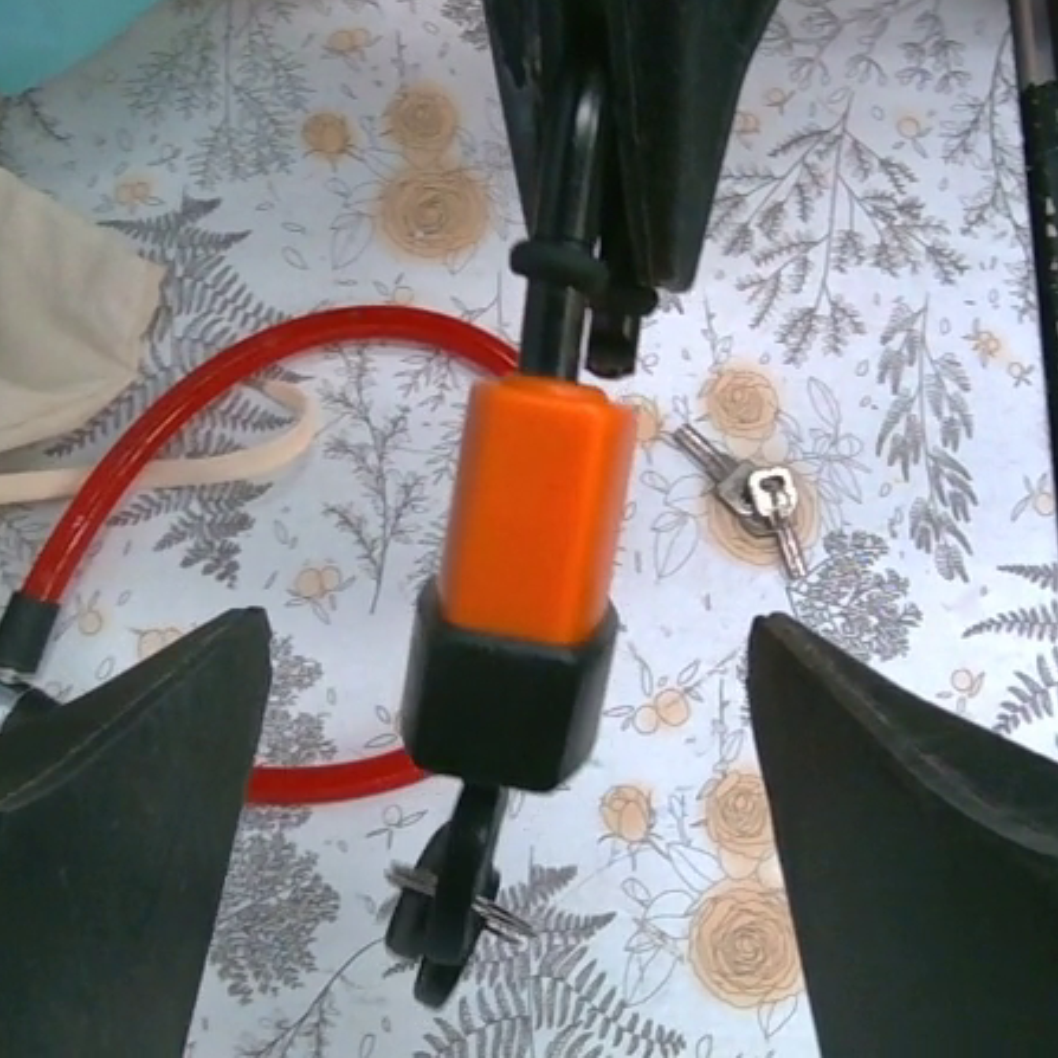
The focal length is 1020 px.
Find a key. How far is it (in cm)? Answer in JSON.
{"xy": [723, 467], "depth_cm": 37.3}
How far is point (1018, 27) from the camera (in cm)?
42.0
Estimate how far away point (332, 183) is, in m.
0.406
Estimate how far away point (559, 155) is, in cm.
10.9
